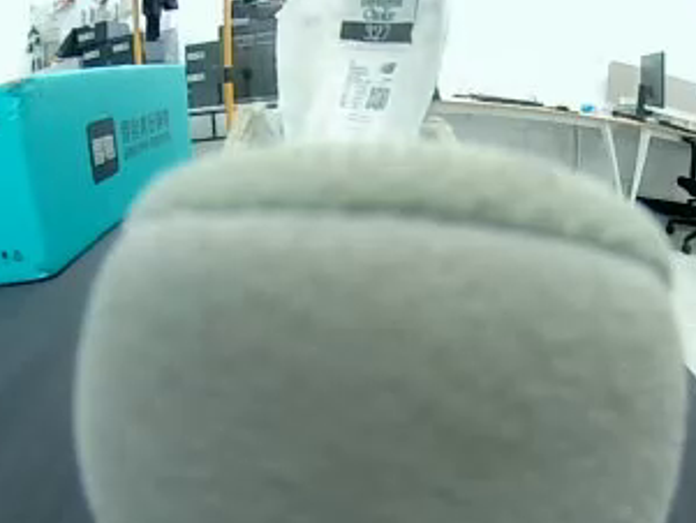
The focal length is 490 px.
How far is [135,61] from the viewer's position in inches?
95.65

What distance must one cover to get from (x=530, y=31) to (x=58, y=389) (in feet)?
10.768

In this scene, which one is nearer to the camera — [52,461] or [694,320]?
[52,461]

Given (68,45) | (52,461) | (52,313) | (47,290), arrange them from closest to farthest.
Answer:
(52,461) < (52,313) < (47,290) < (68,45)

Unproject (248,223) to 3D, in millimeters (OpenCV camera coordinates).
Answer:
(-9, -4, 44)

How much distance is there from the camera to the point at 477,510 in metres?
0.037

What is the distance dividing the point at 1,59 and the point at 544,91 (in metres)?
3.833

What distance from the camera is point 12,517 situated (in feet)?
0.418

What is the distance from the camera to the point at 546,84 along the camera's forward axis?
9.488 feet

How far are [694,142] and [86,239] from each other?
321.2 cm

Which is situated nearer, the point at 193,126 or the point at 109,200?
the point at 109,200

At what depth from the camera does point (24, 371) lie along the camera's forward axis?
21.5 centimetres

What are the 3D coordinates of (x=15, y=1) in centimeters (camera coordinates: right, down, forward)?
(-245.5, -209.8, 263.6)

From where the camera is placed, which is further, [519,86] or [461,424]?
[519,86]

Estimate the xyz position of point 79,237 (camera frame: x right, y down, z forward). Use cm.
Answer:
(-22.9, -2.9, 37.4)

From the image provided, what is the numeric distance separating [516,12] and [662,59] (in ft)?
3.123

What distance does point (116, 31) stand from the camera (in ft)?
8.020

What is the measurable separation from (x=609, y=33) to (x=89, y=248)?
3.448 meters

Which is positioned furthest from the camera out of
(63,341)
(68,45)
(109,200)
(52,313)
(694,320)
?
(68,45)

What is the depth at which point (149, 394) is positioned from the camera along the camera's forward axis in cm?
4.2

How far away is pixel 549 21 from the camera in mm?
2732

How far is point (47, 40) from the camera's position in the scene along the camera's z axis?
281.6 cm
